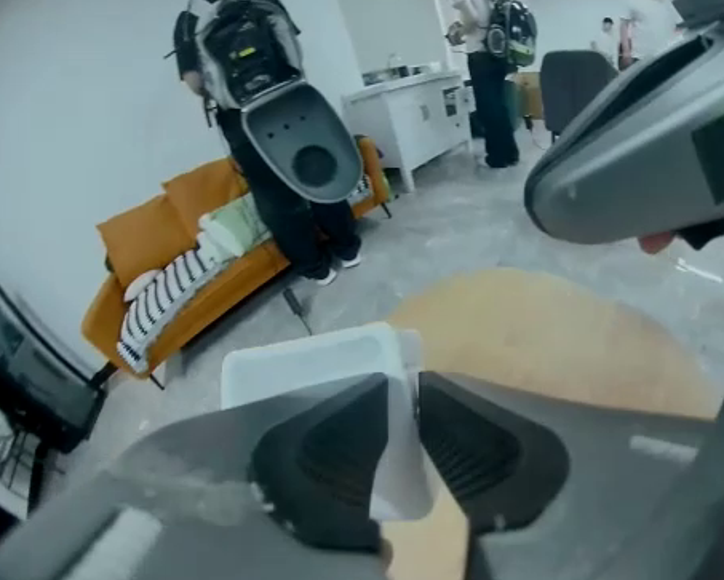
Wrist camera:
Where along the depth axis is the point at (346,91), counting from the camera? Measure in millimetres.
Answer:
1448 millimetres
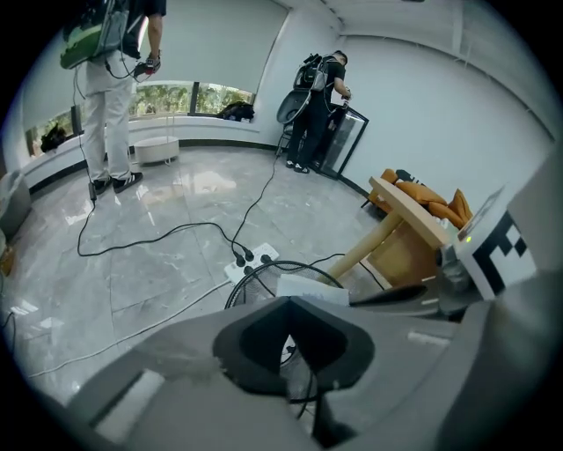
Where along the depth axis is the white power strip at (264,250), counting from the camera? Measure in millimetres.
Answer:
534 millimetres
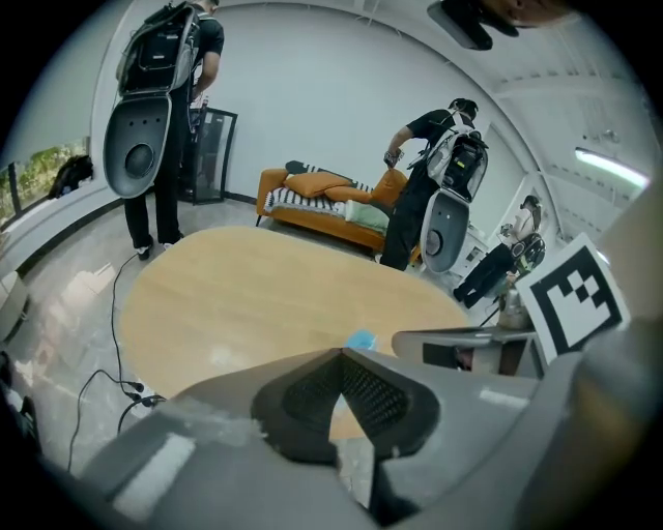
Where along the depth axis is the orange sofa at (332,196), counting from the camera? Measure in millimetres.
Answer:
1266 millimetres
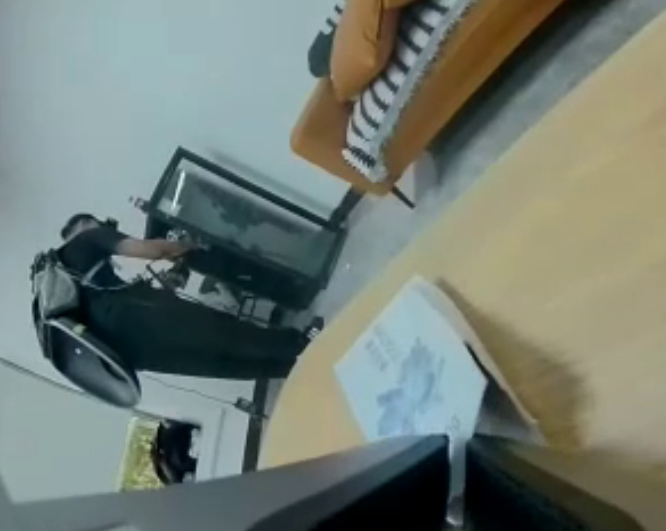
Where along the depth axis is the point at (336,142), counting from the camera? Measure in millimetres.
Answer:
1172 millimetres
